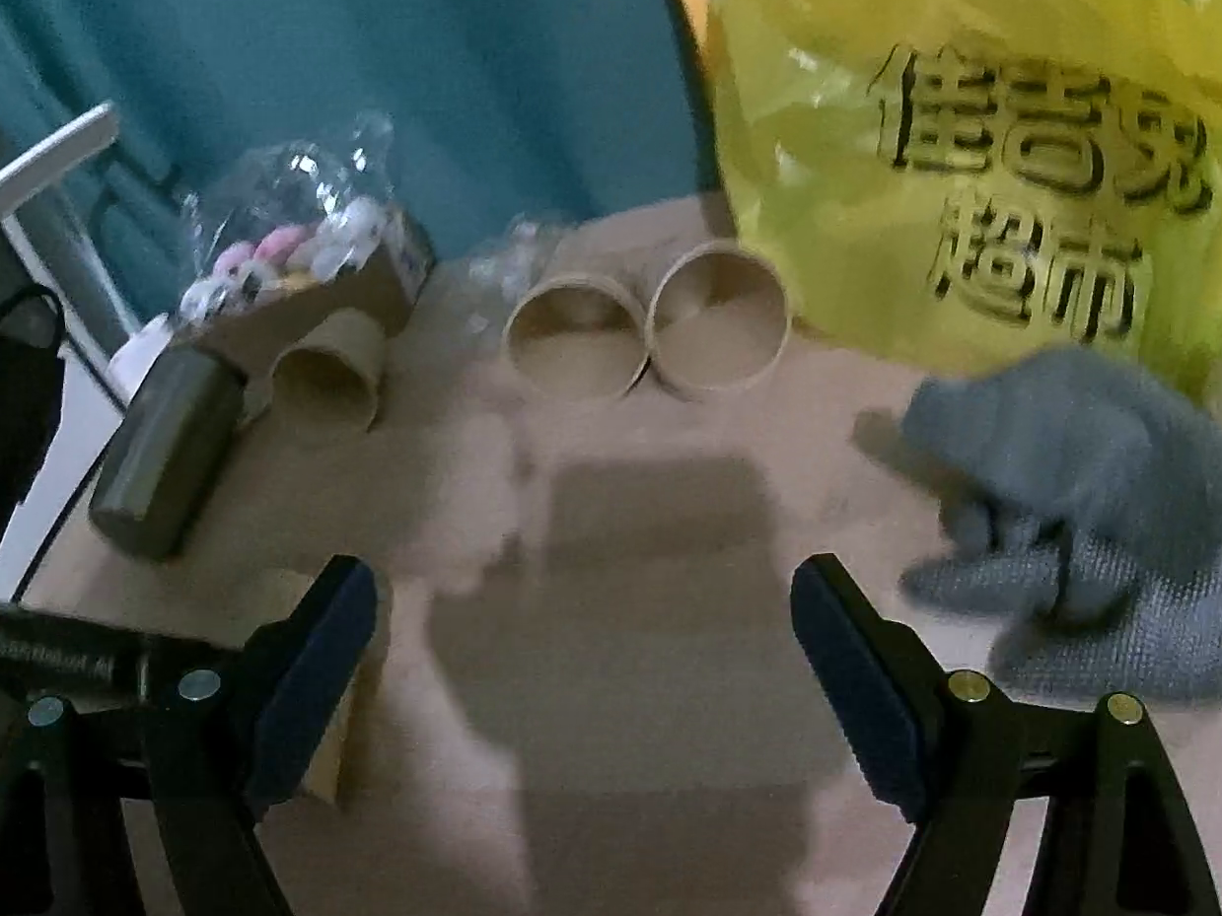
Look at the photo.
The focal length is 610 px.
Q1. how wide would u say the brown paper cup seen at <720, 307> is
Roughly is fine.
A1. 7 cm

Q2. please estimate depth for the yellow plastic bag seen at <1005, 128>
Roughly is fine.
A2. 19 cm

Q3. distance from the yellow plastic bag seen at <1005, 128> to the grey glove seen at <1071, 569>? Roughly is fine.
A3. 18 cm

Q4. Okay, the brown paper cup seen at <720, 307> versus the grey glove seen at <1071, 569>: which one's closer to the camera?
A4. the grey glove

